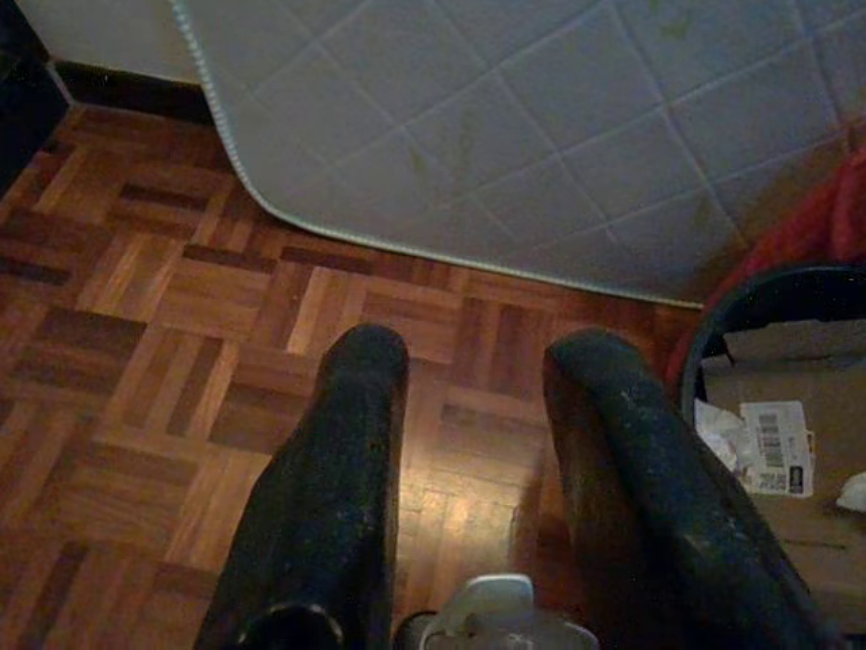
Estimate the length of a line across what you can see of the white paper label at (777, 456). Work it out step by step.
Real span: about 7.6 cm
Edges: (777, 402), (777, 494)
Span in pixels = 494 - 402 = 92 px
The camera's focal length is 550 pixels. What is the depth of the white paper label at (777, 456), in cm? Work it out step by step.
Distance = focal length * real span / span in pixels = 550 * 7.6 / 92 = 45.4 cm
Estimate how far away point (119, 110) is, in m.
0.79
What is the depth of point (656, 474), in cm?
6.1
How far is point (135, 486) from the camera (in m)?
0.57
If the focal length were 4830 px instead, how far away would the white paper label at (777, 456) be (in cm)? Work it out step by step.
Distance = focal length * real span / span in pixels = 4830 * 7.6 / 92 = 399.0 cm
